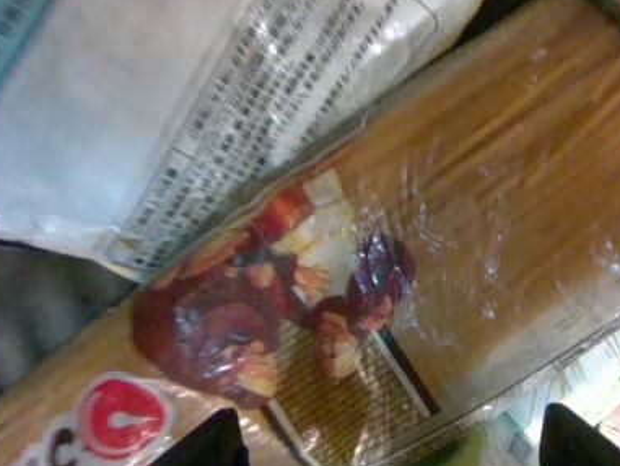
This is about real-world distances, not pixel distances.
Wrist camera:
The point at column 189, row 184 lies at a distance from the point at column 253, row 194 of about 13 millimetres.
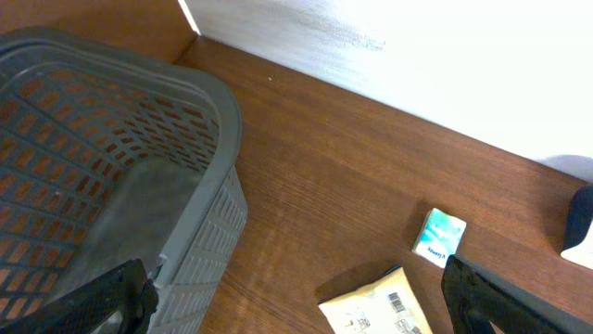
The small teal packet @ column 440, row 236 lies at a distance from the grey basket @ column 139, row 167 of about 517 millimetres.
